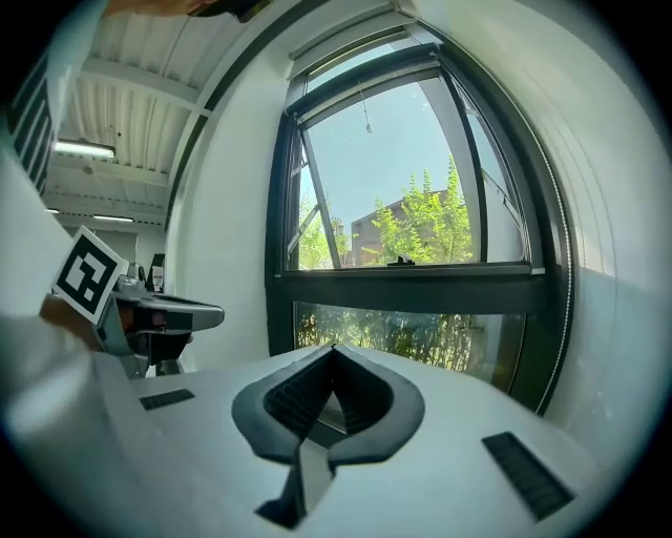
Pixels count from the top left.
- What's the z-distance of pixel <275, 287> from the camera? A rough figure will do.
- 54 cm.
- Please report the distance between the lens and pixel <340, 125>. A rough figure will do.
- 58 cm.
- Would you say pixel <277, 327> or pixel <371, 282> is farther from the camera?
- Pixel <277, 327>.
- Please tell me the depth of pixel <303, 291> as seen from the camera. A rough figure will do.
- 48 cm.
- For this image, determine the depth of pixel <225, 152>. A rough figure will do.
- 39 cm.
